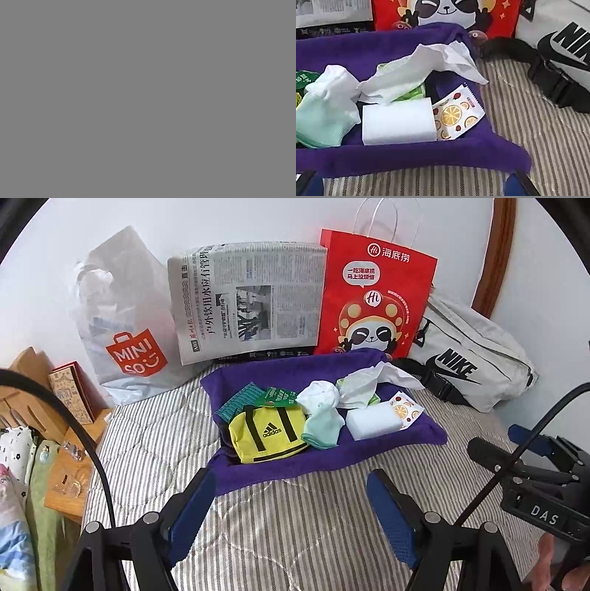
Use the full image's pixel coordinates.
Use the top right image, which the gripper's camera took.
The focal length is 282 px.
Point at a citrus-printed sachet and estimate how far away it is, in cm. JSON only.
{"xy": [454, 116], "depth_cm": 32.7}
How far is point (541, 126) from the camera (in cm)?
34.3
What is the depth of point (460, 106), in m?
0.331
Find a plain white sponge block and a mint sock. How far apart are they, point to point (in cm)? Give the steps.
Plain white sponge block: at (397, 125), depth: about 30.5 cm
Mint sock: at (316, 125), depth: about 30.4 cm
Gap across the image: about 9.2 cm
Depth gap = 30.5 - 30.4 = 0.1 cm
Straight-line distance = sqrt(gap across the image^2 + depth gap^2) = sqrt(9.2^2 + 0.1^2) = 9.2 cm
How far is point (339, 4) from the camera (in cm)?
41.1
